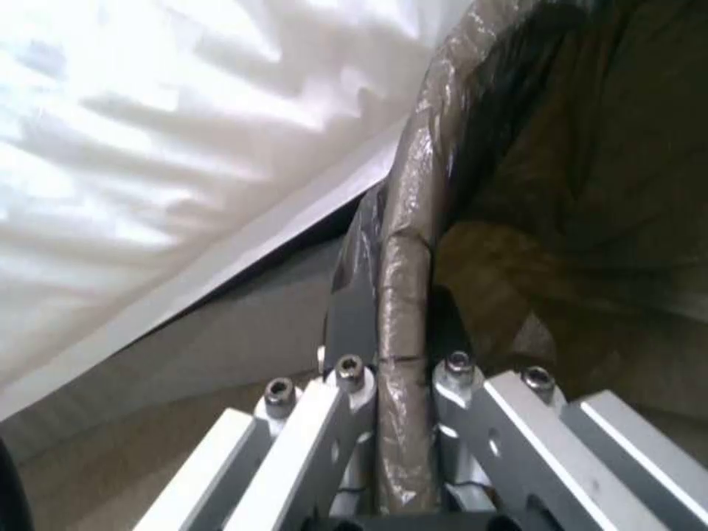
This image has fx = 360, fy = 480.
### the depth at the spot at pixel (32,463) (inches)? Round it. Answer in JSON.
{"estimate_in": 23}

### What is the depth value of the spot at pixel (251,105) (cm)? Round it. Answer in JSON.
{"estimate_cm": 30}

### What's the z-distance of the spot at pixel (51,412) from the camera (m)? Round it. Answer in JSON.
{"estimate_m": 0.55}

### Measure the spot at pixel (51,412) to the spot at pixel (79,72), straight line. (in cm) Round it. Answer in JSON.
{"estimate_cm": 49}

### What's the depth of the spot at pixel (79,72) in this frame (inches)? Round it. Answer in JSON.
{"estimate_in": 10}

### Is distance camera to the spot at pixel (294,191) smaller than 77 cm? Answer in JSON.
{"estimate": true}

